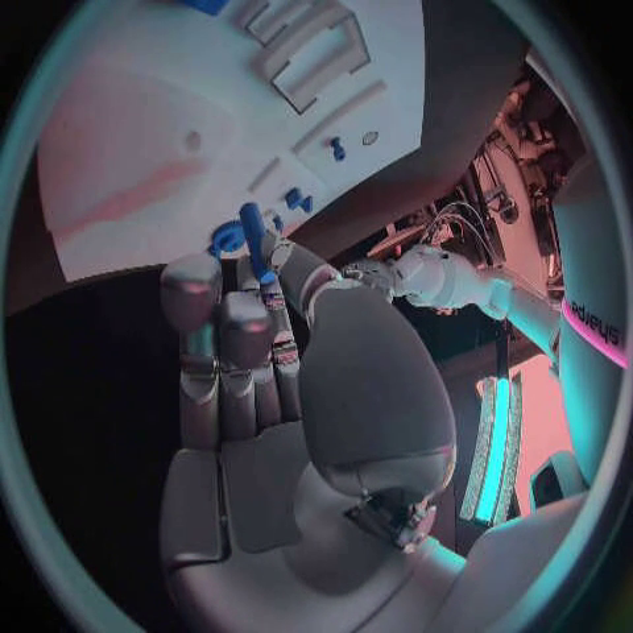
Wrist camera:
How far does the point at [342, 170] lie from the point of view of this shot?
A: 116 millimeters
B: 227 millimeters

B

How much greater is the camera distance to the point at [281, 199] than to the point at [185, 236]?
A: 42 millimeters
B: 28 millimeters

A

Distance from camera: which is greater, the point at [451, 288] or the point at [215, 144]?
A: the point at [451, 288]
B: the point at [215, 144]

A

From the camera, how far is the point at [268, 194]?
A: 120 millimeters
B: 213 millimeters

B

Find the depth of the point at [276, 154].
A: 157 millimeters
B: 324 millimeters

A

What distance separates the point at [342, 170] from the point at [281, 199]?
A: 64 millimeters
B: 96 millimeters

B

